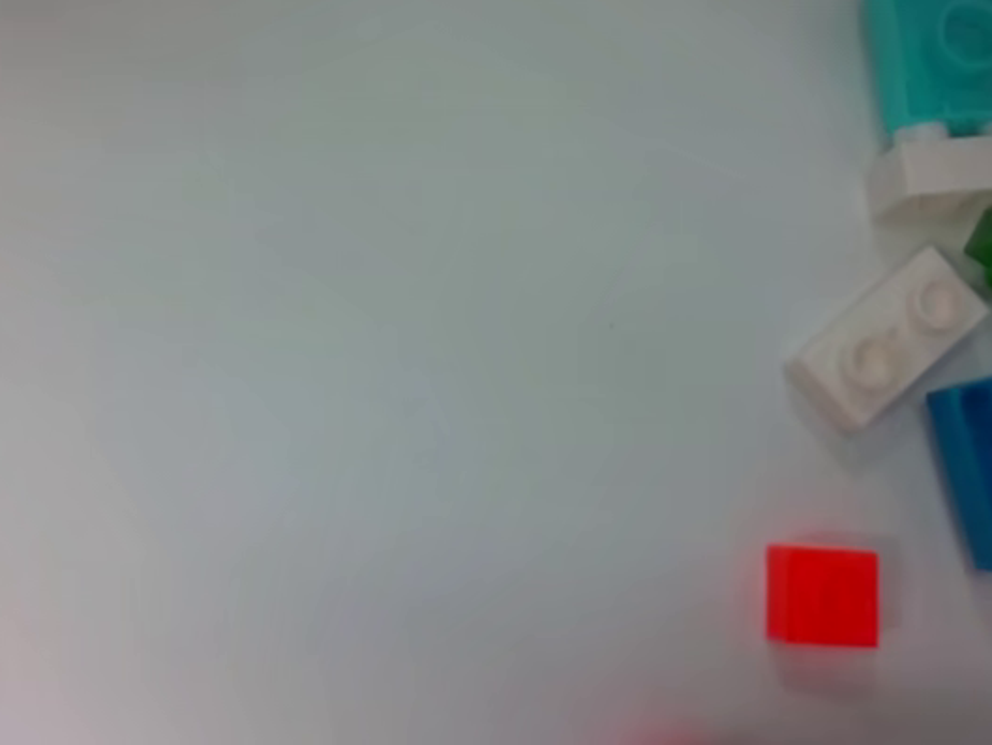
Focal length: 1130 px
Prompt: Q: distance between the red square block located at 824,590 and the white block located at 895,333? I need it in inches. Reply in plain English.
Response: The distance of the red square block located at 824,590 from the white block located at 895,333 is about 1.8 in.

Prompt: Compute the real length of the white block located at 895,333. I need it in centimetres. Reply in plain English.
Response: The span of the white block located at 895,333 along its longest direction is 3.2 cm.

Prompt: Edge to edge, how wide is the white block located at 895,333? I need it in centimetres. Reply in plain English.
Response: The span of the white block located at 895,333 from edge to edge is 1.6 cm.

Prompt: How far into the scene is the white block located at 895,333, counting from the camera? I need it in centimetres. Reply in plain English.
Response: The white block located at 895,333 lies at roughly 19.7 cm from the camera.

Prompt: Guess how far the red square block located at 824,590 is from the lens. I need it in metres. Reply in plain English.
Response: The z-distance from the camera to the red square block located at 824,590 is 0.189 m.

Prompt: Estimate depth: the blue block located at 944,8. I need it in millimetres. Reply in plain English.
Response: Along the camera's viewing axis, the blue block located at 944,8 is 206 mm out.

